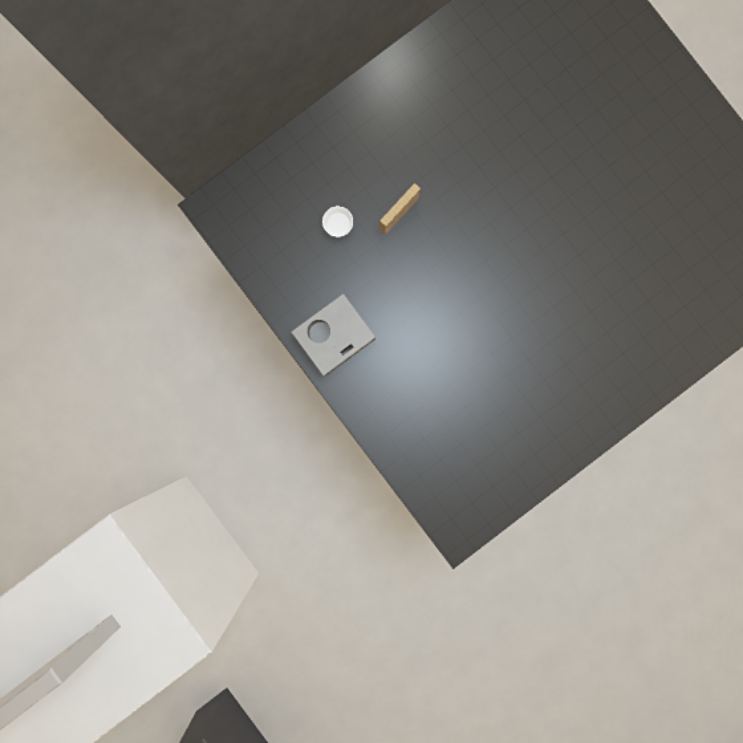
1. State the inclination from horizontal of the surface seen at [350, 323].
Around 0°
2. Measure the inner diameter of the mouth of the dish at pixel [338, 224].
Around 57mm
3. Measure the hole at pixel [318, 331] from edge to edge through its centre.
Around 45mm
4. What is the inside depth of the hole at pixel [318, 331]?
Around 40mm
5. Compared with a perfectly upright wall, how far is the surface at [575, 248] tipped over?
Around 90°
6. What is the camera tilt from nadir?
Around 2°
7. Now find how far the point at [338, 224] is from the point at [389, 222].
Around 113mm
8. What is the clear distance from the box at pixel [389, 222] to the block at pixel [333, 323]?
Around 151mm
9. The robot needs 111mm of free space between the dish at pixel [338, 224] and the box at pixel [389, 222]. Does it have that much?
Nope
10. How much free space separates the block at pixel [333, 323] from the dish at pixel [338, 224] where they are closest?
Around 118mm
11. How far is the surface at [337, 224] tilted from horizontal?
Around 1°
